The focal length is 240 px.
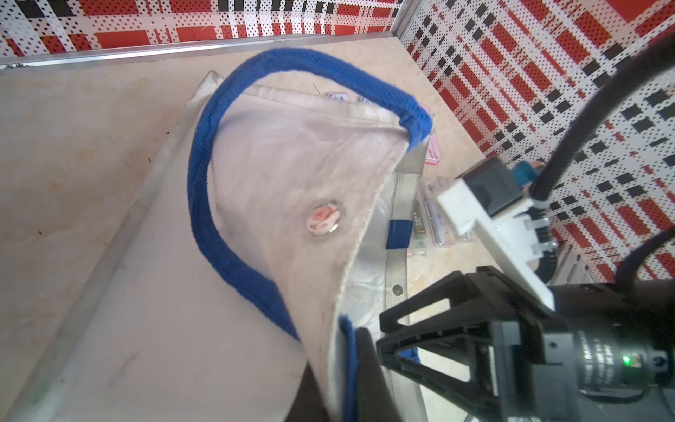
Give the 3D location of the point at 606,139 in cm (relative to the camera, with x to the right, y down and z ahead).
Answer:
(58.0, -13.9, 51.0)

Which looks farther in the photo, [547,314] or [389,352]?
[389,352]

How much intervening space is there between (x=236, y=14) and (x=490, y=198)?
0.572 meters

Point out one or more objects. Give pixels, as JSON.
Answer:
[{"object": "blue strap handle", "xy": [201, 183]}]

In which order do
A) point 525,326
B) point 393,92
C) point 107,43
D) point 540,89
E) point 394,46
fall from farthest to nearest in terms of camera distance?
point 394,46
point 540,89
point 107,43
point 525,326
point 393,92

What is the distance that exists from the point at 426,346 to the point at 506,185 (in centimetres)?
11.4

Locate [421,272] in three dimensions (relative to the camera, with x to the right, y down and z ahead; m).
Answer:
(0.147, 0.108, 0.423)

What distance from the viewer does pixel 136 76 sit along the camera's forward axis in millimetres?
374

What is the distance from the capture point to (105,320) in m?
0.251

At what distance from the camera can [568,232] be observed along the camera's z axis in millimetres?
628

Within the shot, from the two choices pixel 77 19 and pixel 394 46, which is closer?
pixel 77 19

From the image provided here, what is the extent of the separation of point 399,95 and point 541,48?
0.676m

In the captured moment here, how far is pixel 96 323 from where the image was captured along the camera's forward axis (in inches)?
9.75

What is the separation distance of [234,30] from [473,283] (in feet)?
1.973

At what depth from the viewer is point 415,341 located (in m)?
0.159

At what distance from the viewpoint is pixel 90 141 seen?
1.038 feet

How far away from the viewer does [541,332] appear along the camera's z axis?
0.383ft

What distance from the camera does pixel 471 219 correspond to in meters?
0.136
